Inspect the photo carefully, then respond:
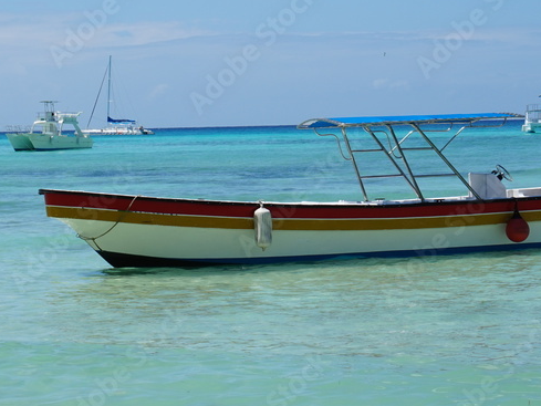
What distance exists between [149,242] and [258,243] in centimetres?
155

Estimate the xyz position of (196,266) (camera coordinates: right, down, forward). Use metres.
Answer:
(-1.07, 0.91, 15.25)

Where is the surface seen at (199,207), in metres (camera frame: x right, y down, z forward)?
(-0.99, 0.06, 14.71)

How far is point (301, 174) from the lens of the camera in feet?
159

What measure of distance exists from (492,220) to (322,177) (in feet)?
93.7

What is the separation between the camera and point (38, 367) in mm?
9187

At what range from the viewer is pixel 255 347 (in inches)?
395

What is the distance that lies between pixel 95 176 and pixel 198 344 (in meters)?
40.9

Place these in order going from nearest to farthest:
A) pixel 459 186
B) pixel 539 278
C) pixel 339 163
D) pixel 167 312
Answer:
pixel 167 312
pixel 539 278
pixel 459 186
pixel 339 163

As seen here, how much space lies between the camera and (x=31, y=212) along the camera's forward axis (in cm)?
2749

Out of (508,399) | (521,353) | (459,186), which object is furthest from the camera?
(459,186)

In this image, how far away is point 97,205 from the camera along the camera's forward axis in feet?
47.7

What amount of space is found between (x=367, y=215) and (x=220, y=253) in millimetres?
2244

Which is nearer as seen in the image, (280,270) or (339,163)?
(280,270)

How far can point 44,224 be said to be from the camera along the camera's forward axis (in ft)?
78.8

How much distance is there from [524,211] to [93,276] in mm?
6661

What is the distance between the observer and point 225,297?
1310 centimetres

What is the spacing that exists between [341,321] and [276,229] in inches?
155

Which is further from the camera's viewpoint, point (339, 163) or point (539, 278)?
point (339, 163)

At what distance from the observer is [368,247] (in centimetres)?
1590

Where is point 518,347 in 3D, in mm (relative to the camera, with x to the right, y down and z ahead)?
(2274, 1338, 9938)

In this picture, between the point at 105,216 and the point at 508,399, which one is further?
the point at 105,216

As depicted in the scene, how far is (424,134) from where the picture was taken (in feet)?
52.9
